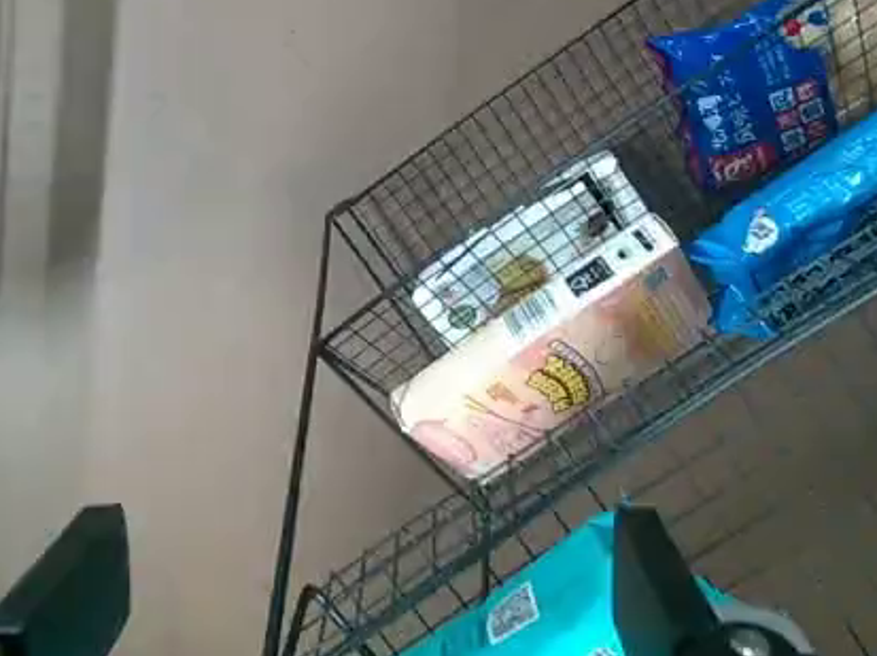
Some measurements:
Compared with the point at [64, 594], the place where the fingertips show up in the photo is higher.
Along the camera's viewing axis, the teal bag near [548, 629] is 8.2 inches out.
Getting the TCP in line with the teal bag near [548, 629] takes 1.6 inches right and 2.1 inches down.
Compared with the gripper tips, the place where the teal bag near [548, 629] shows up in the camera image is lower.
